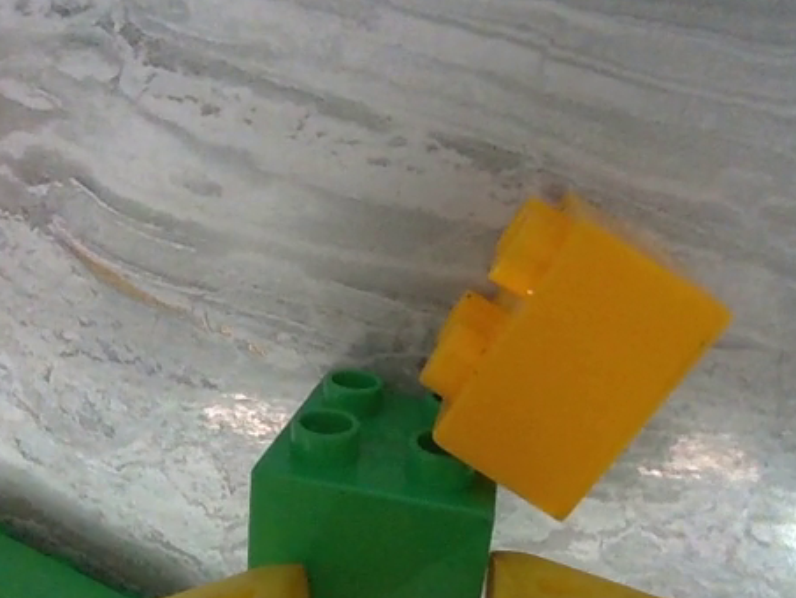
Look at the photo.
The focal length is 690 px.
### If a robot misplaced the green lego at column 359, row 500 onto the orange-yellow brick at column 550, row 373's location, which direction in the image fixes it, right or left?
left

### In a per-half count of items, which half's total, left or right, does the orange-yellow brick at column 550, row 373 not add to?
left

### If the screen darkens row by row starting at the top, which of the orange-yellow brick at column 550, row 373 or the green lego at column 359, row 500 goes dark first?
the orange-yellow brick

